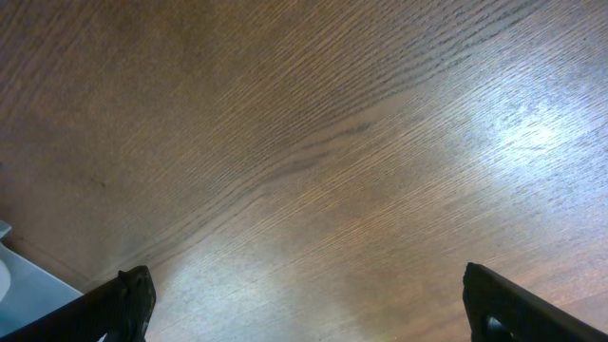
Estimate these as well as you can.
Depth reading at point (249, 271)? Answer: 30.5cm
Estimate the distance from the camera to point (526, 109). Answer: 21.0cm
How far does the camera sit from point (158, 133)? Answer: 23.2cm
